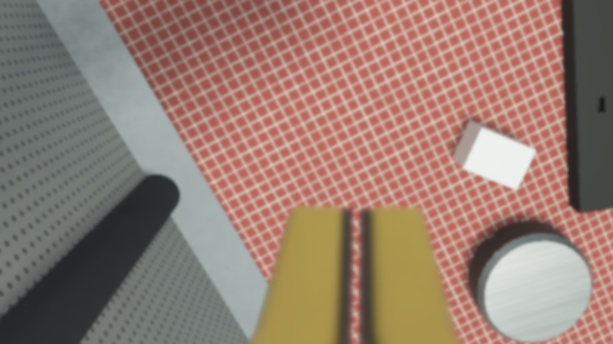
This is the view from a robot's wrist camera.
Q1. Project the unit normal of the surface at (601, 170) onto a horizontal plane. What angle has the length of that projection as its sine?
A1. About 0 deg.

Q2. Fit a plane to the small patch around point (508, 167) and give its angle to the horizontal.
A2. About 0 deg.

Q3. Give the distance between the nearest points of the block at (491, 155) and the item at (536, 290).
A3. About 1.4 inches.

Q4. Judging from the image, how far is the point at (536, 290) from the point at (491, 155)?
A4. About 4.1 inches.

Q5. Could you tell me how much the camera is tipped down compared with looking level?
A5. About 75 deg.

